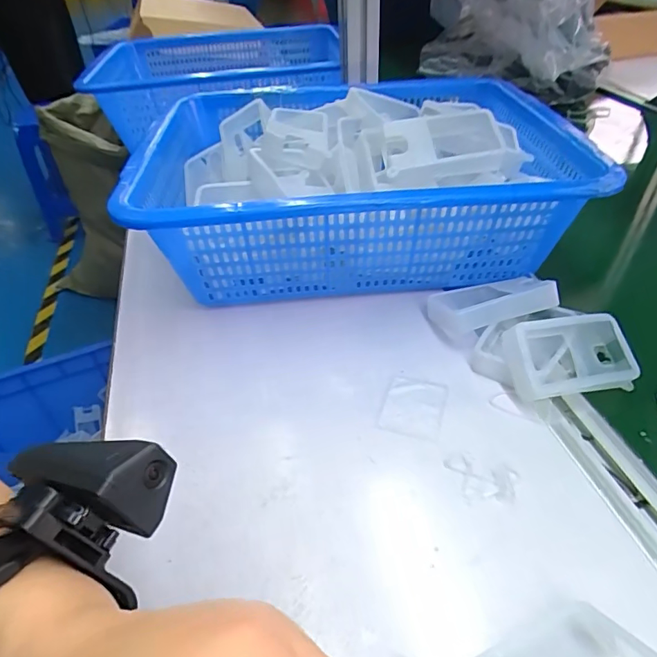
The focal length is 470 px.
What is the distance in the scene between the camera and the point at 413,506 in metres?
0.281

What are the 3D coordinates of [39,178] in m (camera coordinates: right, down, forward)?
(-1.433, -0.747, 2.319)

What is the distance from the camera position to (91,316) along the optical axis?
1796 mm

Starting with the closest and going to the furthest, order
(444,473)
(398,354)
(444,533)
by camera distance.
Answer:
(444,533) < (444,473) < (398,354)

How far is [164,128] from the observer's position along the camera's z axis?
46.8 cm

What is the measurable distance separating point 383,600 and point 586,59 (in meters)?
0.932

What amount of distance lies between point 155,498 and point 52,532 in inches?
1.39

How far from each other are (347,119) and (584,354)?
302 mm

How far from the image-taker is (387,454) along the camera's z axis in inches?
12.09

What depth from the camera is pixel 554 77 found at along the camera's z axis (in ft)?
2.468

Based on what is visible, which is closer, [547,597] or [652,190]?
[547,597]

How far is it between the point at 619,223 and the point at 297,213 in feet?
2.765

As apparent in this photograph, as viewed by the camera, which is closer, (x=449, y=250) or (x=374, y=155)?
(x=449, y=250)

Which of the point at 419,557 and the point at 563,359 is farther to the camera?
the point at 563,359

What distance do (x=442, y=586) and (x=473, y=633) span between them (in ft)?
0.081

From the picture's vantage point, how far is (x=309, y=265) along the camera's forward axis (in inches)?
15.34

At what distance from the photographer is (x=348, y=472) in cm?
29.9

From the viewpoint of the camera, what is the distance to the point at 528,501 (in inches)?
11.05

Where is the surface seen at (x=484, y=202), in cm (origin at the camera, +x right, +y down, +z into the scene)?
(11.1, -9.0, 33.2)

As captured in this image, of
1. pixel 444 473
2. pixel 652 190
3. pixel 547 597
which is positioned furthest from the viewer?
pixel 652 190

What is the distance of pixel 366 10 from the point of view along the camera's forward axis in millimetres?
539

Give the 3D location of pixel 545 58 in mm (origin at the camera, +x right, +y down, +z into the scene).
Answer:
(332, -414, 716)

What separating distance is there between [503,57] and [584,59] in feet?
0.462
